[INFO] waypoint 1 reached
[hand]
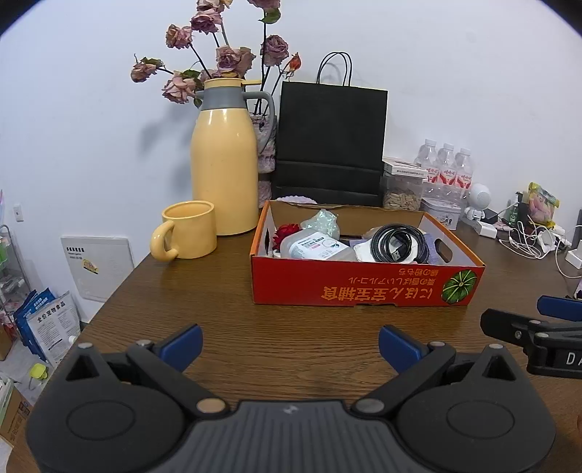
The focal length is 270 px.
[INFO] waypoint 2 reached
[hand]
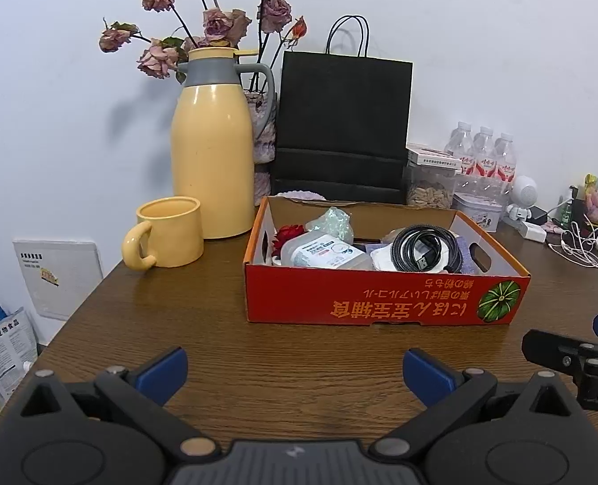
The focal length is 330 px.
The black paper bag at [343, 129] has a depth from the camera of 611 mm.
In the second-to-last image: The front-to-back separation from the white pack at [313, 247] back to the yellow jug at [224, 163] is 115 mm.
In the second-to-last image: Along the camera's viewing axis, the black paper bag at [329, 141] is 583 mm out.
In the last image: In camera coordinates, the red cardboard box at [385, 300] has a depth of 322 mm.
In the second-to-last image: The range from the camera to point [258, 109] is 548 mm.
